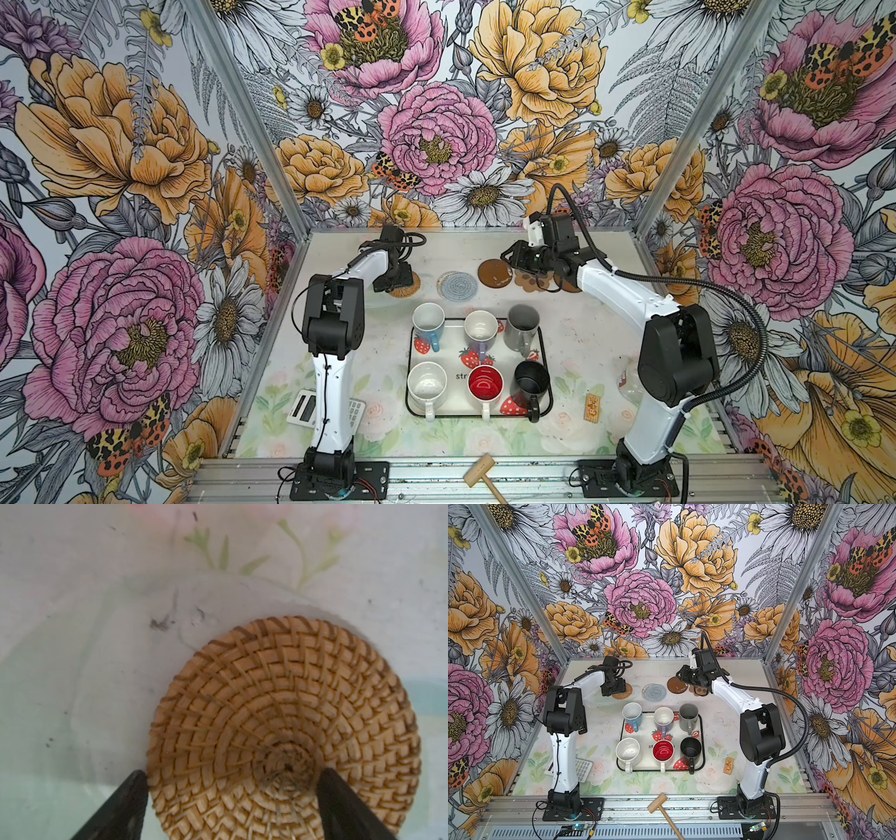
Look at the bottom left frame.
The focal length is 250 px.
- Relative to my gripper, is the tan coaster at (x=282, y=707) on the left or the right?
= right
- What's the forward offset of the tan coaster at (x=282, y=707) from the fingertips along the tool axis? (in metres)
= 0.011
